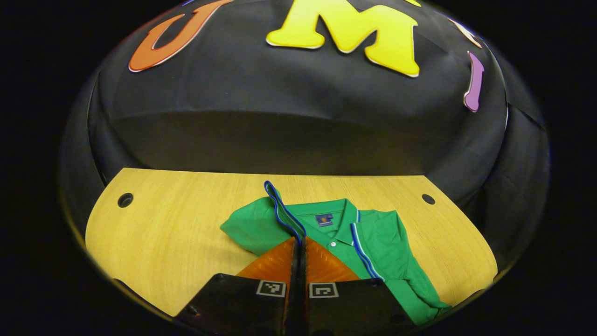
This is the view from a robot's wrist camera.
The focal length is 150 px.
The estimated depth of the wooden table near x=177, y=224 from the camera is 189 mm.
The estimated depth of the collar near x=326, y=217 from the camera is 259 mm.
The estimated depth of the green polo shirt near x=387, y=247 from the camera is 194 mm.
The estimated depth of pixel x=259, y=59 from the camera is 170 mm.
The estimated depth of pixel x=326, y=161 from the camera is 331 mm.
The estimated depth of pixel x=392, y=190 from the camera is 340 mm.
